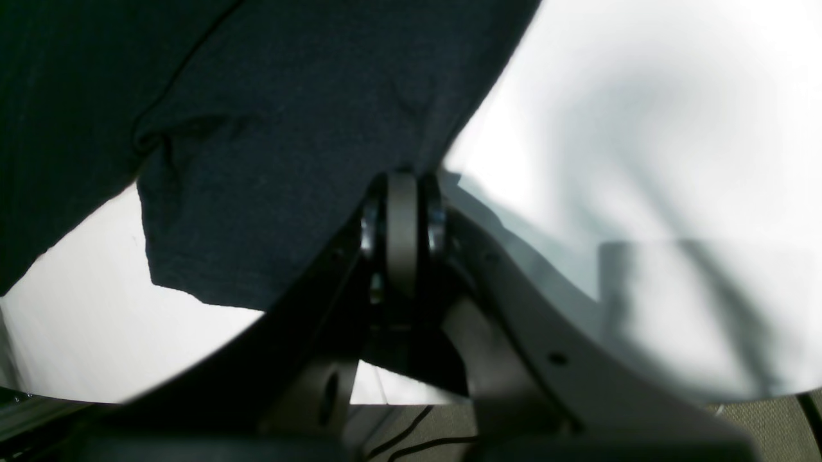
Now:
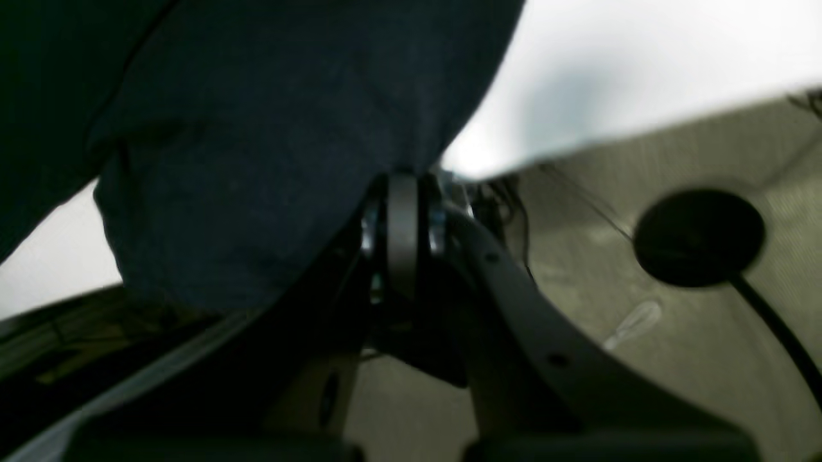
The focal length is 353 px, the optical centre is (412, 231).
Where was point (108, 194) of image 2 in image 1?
moved
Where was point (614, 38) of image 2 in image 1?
[679, 295]
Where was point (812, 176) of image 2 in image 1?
out of view
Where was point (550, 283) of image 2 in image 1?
hidden
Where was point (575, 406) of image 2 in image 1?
on the gripper
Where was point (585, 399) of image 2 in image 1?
on the gripper
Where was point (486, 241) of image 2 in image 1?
on the gripper
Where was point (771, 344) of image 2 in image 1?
out of view
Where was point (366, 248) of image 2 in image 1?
on the gripper
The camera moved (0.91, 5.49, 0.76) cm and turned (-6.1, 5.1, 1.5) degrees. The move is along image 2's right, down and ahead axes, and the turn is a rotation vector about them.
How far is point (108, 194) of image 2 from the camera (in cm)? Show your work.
Same point in image 1: it moved, so can't triangulate
Depth by eye ≈ 18.8 cm
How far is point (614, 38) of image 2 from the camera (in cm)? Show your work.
Same point in image 1: (679, 295)
Lens distortion: small
Without the rotation = (679, 295) rotated by (6.1, -5.1, -1.5) degrees = (631, 248)
Parallax in y = 248 − 38 = 210 px
Pixels from centre = 248 − 231 = 17 px
Depth = (focal length × move down − pixels from centre × move ahead) / parallax = (353 × 5.49 − 17 × 0.76) / 210 = (1937.97 − 12.92) / 210 = 1925.05 / 210 = 9.2 cm
